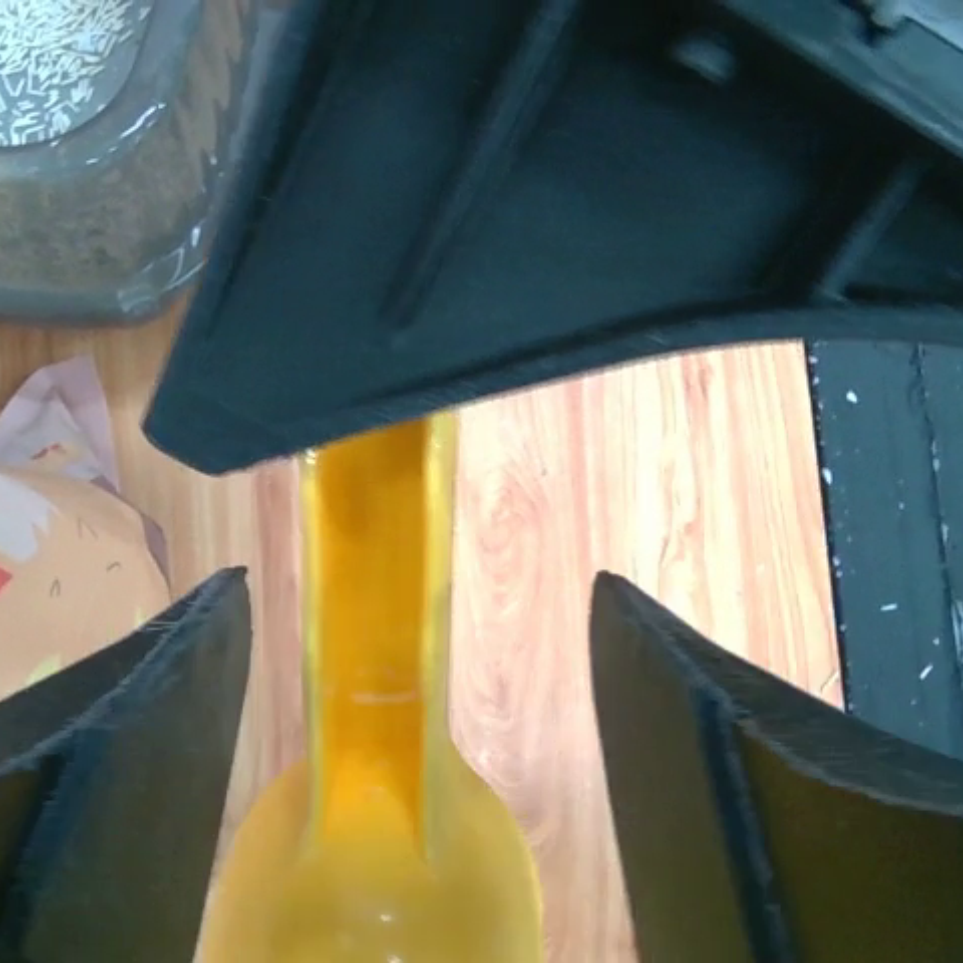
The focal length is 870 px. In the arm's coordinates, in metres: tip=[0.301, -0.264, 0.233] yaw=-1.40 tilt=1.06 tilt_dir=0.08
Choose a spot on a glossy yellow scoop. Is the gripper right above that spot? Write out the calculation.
Glossy yellow scoop: at (378, 871)
Spot straight below the gripper: (418, 591)
Error right in the picture ~ -0.006 m
Error up in the picture ~ -0.044 m
Picture right, in the arm's axes = (cos(yaw), sin(yaw)) = (cos(-1.40), sin(-1.40)) = (0.170, -0.985)
Picture up, in the arm's axes = (-sin(yaw), cos(yaw)) = (0.985, 0.170)
Move = error right * picture right + error up * picture up = -0.006 * (0.170, -0.985) + (-0.044) * (0.985, 0.170) = (-0.044, -0.002) m
Target = tip + move = (0.301, -0.264) + (-0.044, -0.002) = (0.257, -0.266) m
Length of the move = sqrt((-0.044)**2 + (-0.002)**2) = 0.044 m
Lined up (within 0.02 m)? 0.044 >= 0.02, so no
